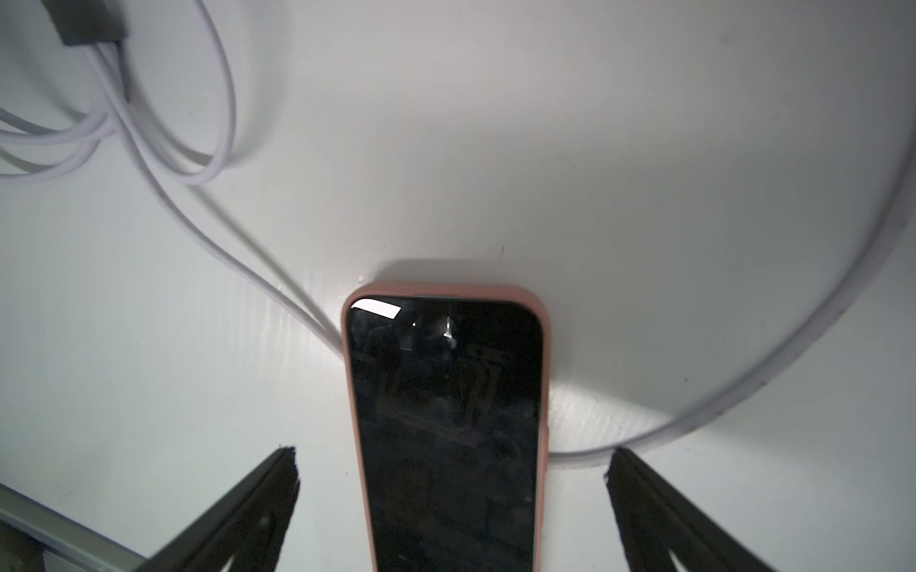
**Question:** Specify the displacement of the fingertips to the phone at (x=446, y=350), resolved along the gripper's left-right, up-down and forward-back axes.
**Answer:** Left 0.2 centimetres, then up 1.8 centimetres, then forward 2.8 centimetres.

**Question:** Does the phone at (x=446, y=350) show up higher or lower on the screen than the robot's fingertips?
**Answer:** Higher.

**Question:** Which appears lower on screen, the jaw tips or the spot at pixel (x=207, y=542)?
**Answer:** The spot at pixel (x=207, y=542).

